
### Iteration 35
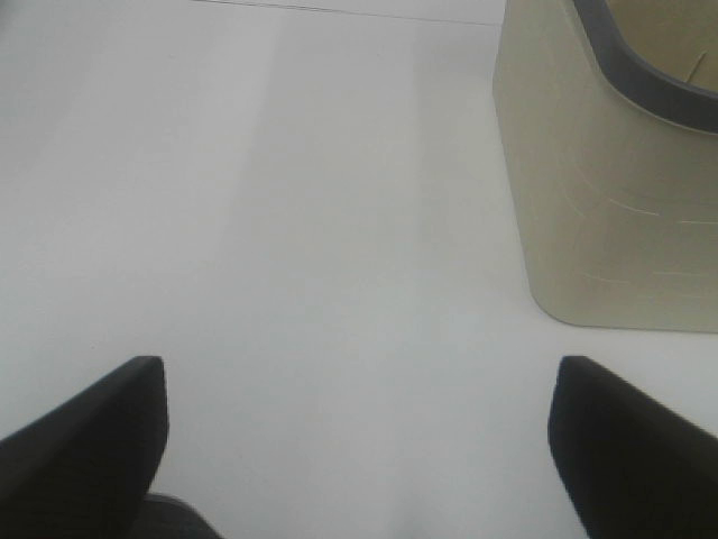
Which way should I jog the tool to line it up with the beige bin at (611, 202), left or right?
Right


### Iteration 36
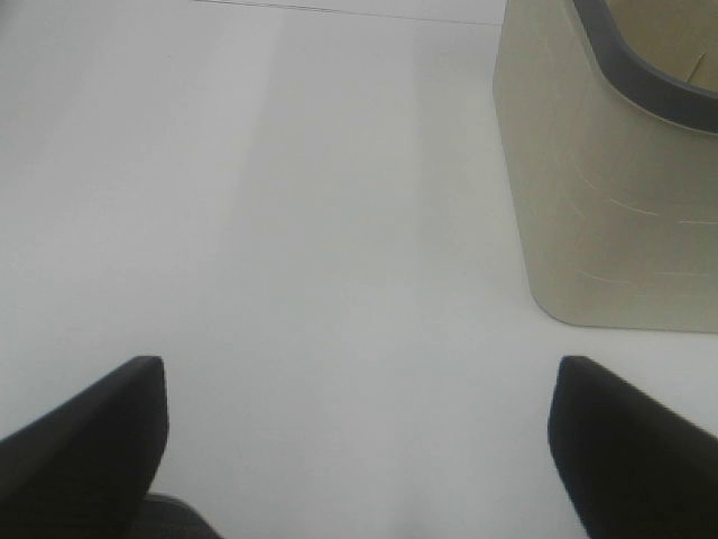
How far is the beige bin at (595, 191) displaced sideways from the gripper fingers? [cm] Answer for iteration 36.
Right by 13.4 cm

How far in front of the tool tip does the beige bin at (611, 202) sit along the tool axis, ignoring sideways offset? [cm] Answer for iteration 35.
19.0 cm

